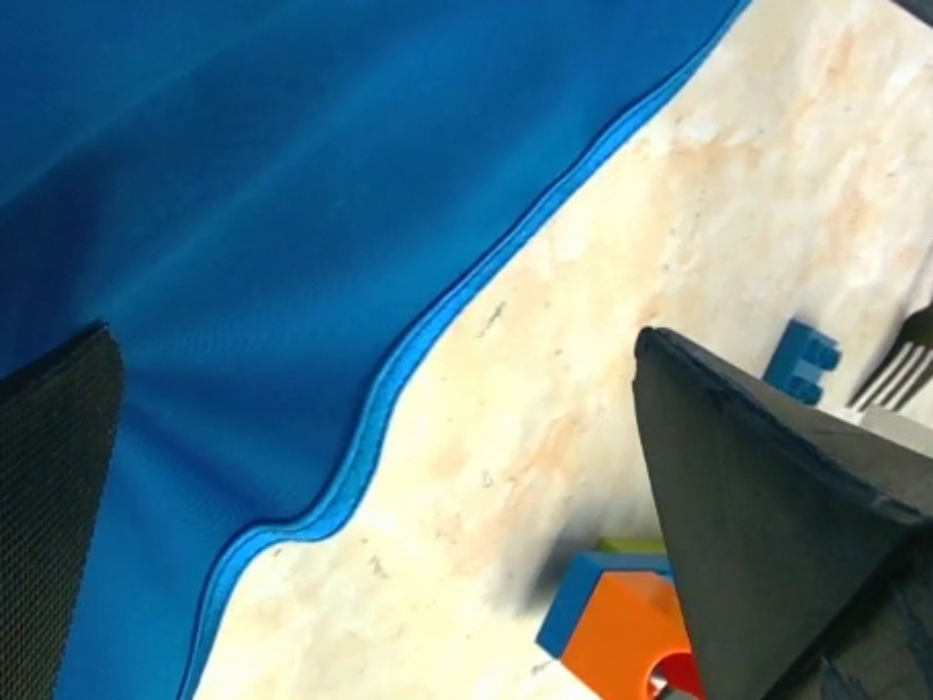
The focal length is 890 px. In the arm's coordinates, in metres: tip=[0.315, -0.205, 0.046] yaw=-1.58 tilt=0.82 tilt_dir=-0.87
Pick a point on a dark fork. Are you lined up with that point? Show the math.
Dark fork: pixel (925, 340)
Going straight down, the gripper lands at: (275, 291)
Offset right in the picture ≈ 0.359 m
Offset up in the picture ≈ -0.127 m
Picture right, in the arm's axes = (cos(yaw), sin(yaw)) = (cos(-1.58), sin(-1.58)) = (-0.009, -1.000)
Picture up, in the arm's axes = (-sin(yaw), cos(yaw)) = (1.000, -0.009)
Move = offset right * picture right + offset up * picture up = 0.359 * (-0.009, -1.000) + (-0.127) * (1.000, -0.009) = (-0.130, -0.358) m
Target = tip + move = (0.315, -0.205) + (-0.130, -0.358) = (0.185, -0.563) m
Distance to move = sqrt((-0.130)^2 + (-0.358)^2) = 0.381 m
Lined up (within 0.02 m)? 0.381 >= 0.02, so no
